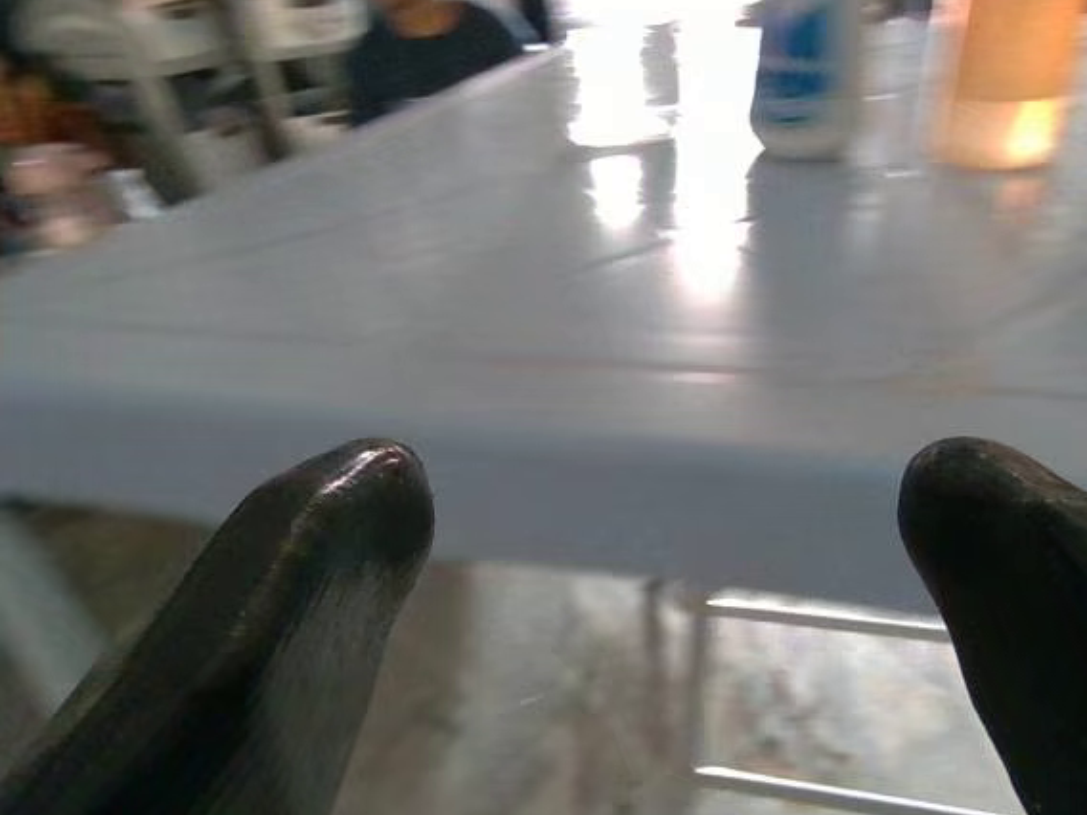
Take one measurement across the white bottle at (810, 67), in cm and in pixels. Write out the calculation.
Real size ≈ 4.3 cm
Edges: (758, 63), (859, 72)
Size in pixels = √((859 − 758)² + (72 − 63)²) = 101 px
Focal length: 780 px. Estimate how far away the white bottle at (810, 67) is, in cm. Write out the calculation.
Distance = focal length × real size ÷ size in pixels = 780 × 4.3 ÷ 101 = 33.2 cm
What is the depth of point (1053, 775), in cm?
7.5
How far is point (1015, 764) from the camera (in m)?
0.082
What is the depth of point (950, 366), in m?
0.189
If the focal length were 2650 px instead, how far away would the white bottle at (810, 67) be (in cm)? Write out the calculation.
Distance = focal length × real size ÷ size in pixels = 2650 × 4.3 ÷ 101 = 112.8 cm
